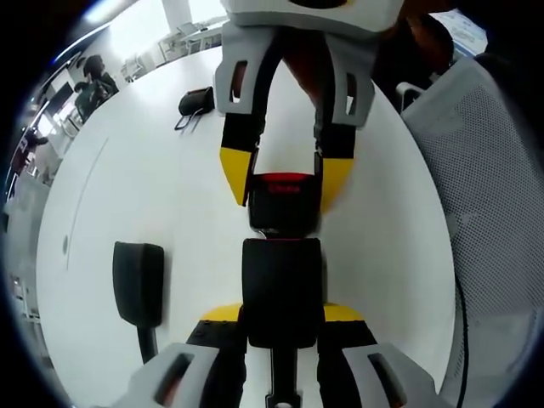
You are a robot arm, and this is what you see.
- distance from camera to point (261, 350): 10.7 cm
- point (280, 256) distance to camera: 10.2 cm
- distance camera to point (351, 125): 9.7 cm
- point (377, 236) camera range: 13.5 cm
